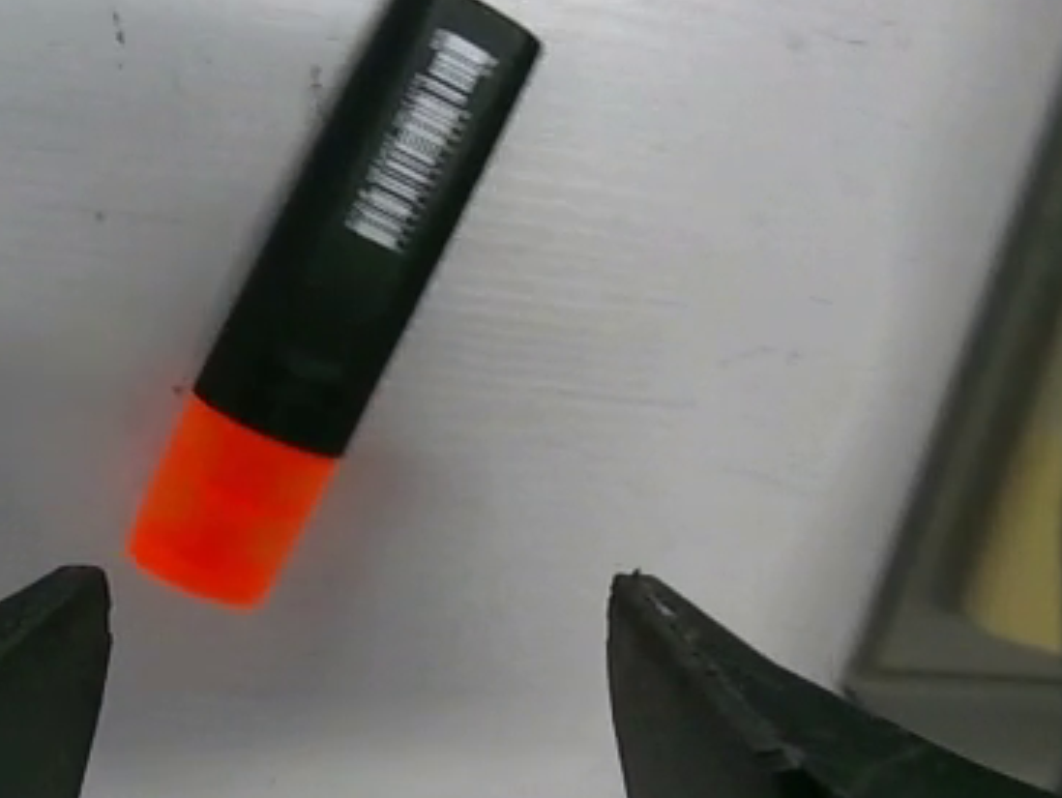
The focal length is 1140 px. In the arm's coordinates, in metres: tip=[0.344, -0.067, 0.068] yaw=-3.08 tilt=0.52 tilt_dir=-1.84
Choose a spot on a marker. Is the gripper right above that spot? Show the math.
Marker: at (398, 155)
Where the gripper would land: (316, 474)
Error right in the image ≈ 0.013 m
Error up in the image ≈ 0.050 m
Image right, in the arm's axes = (cos(yaw), sin(yaw)) = (cos(-3.08), sin(-3.08)) = (-0.998, -0.062)
Image up, in the arm's axes = (-sin(yaw), cos(yaw)) = (0.062, -0.998)
Move = error right × image right + error up × image up = 0.013 × (-0.998, -0.062) + 0.050 × (0.062, -0.998) = (-0.010, -0.051) m
New position = tip + move = (0.344, -0.067) + (-0.010, -0.051) = (0.334, -0.118) m
Distance to move = √((-0.010)² + (-0.051)²) = 0.052 m
Lined up (within 0.02 m)? 0.052 ≥ 0.02, so no
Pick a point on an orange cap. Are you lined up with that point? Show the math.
Orange cap: at (230, 500)
Where the gripper would land: (316, 474)
Error right in the image ≈ -0.014 m
Error up in the image ≈ -0.004 m
Image right, in the arm's axes = (cos(yaw), sin(yaw)) = (cos(-3.08), sin(-3.08)) = (-0.998, -0.062)
Image up, in the arm's axes = (-sin(yaw), cos(yaw)) = (0.062, -0.998)
Move = error right × image right + error up × image up = -0.014 × (-0.998, -0.062) + (-0.004) × (0.062, -0.998) = (0.014, 0.005) m
New position = tip + move = (0.344, -0.067) + (0.014, 0.005) = (0.358, -0.062) m
Distance to move = √(0.014² + 0.005²) = 0.015 m
Lined up (within 0.02 m)? 0.015 < 0.02, so yes
